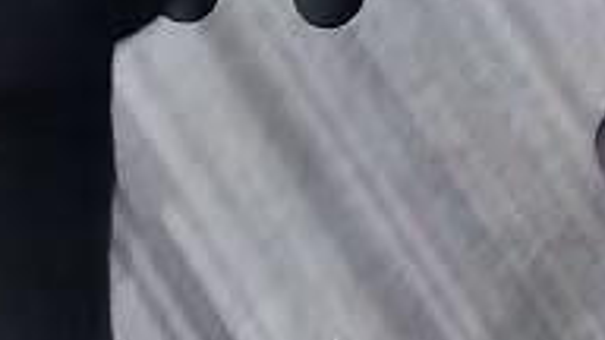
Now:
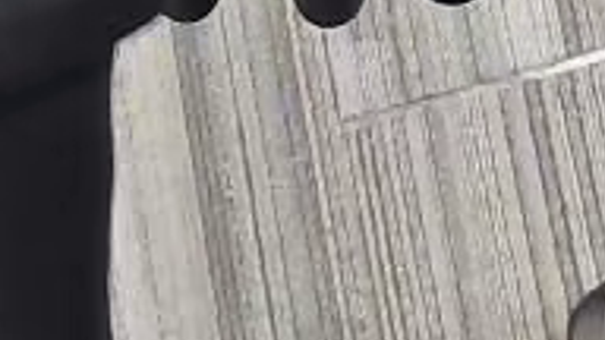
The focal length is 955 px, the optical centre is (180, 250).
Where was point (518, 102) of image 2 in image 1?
out of view
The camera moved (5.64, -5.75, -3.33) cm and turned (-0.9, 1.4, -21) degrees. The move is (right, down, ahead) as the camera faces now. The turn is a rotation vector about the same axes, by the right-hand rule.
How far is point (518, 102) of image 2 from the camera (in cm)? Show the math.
Same point in image 1: out of view, so can't triangulate
Depth ≈ 60.7 cm
